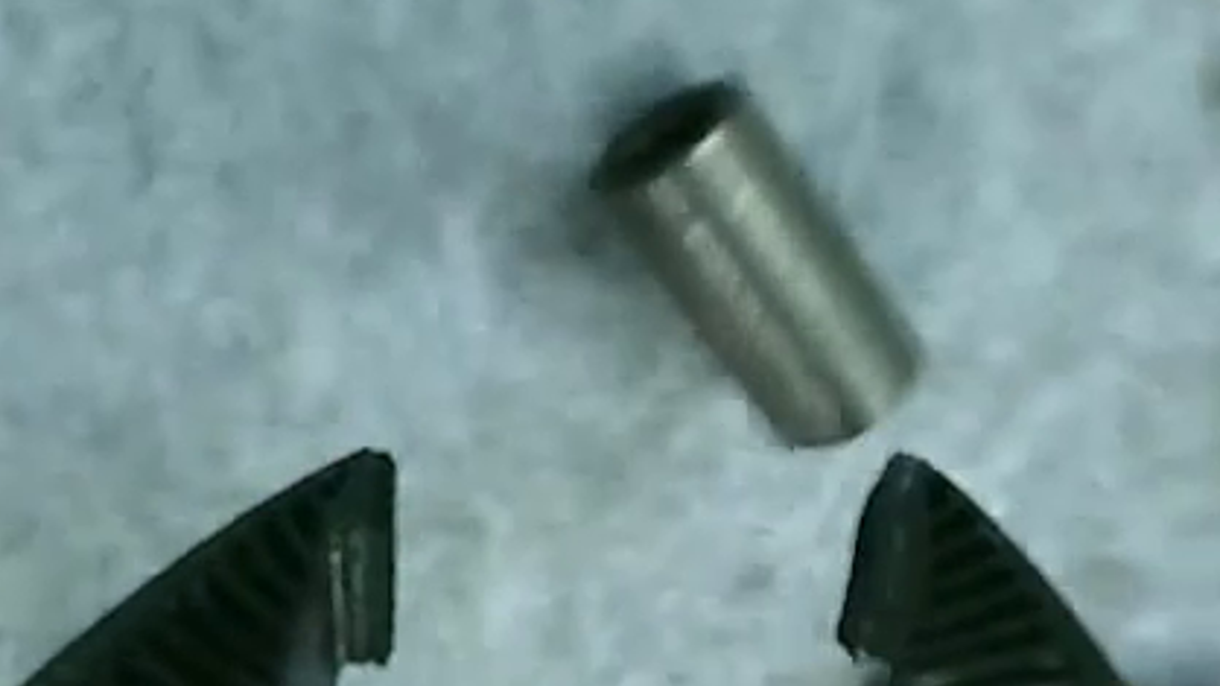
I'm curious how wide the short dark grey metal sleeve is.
17 mm
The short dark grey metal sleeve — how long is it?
38 mm
